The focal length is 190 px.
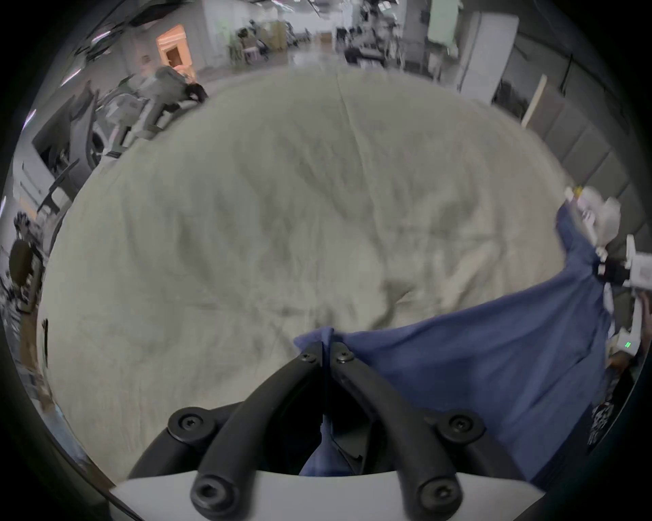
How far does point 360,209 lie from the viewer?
0.159 metres

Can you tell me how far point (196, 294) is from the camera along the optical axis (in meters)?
0.125

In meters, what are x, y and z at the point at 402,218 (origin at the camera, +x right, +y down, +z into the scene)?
(0.067, -0.037, 0.158)

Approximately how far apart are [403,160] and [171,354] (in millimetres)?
294

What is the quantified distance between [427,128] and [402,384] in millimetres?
350

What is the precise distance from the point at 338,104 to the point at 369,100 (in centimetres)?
7.0

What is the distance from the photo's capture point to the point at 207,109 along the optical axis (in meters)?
0.280

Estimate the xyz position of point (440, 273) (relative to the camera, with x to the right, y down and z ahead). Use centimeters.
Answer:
(9.2, 1.0, 13.9)

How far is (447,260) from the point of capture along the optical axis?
143 mm

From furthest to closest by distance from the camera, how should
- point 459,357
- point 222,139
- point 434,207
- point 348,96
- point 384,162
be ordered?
point 348,96, point 222,139, point 384,162, point 434,207, point 459,357

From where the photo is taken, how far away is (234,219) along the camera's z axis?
6.00 inches

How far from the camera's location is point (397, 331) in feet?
0.381

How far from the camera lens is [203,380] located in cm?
10.0

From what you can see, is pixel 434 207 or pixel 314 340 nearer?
pixel 314 340

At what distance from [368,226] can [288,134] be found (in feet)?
0.540

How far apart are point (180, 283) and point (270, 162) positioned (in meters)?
0.148

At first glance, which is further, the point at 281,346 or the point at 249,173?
the point at 249,173

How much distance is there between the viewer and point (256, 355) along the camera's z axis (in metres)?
0.111

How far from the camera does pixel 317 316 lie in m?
0.124

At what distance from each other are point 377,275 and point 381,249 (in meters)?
0.022

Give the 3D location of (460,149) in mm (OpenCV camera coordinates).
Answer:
(213, -178, 223)

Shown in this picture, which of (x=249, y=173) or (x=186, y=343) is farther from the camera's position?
(x=249, y=173)

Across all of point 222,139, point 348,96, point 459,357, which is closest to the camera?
point 459,357
